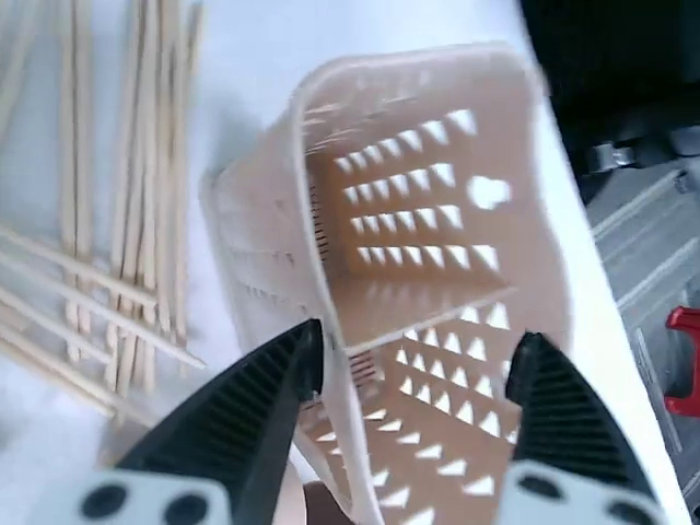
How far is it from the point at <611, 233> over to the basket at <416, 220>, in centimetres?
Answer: Going straight from the point at <611, 233> to the basket at <416, 220> covers 133.7 cm.
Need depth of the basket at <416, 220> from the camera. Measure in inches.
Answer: From the viewpoint of this photo, the basket at <416, 220> is 9.0 in away.
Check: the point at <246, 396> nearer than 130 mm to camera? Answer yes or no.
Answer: Yes.
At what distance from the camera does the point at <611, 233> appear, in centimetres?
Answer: The point at <611, 233> sits 138.0 cm from the camera.
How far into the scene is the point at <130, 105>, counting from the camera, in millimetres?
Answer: The point at <130, 105> lies at roughly 230 mm from the camera.
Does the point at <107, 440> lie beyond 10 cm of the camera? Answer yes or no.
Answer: Yes.
